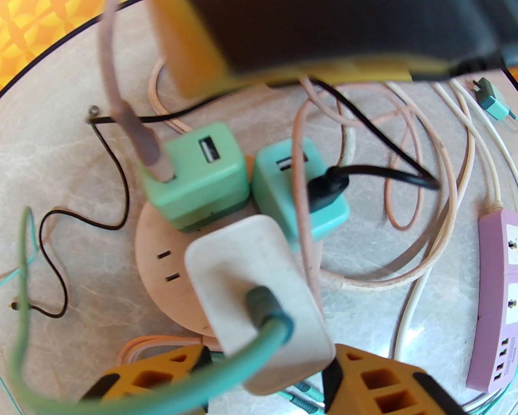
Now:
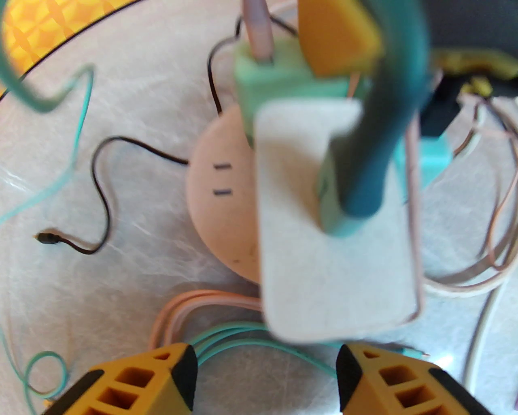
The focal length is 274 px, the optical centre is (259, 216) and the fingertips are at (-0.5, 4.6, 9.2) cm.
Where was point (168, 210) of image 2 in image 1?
[105, 271]
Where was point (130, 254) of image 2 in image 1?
[86, 312]
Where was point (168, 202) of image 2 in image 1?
[104, 265]
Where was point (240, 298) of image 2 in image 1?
[174, 340]
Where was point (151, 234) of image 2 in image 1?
[97, 294]
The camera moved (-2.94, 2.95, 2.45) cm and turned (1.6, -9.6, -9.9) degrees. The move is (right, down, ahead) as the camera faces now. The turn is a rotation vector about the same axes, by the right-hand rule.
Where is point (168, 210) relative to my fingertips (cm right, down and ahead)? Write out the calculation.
Match in image 1: (105, 271)
Lens distortion: too large to triangulate
Depth by eye ~ 14.8 cm
Right of the camera ~ -5.1 cm
Down from the camera ~ -0.4 cm
Offset = (right, down, depth) - fingertips = (-5.1, -0.4, 14.8) - (-0.5, 4.6, 9.2) = (-4.6, -5.0, 5.6) cm
Between the fingers? no
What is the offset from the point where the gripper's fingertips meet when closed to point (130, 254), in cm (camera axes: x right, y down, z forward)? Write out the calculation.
Match in image 1: (86, 312)
Lens distortion: too large to triangulate
Depth by eye ~ 14.2 cm
Right of the camera ~ -7.3 cm
Down from the camera ~ 2.2 cm
Offset = (right, down, depth) - fingertips = (-7.3, 2.2, 14.2) - (-0.5, 4.6, 9.2) = (-6.8, -2.4, 5.0) cm
Between the fingers? no
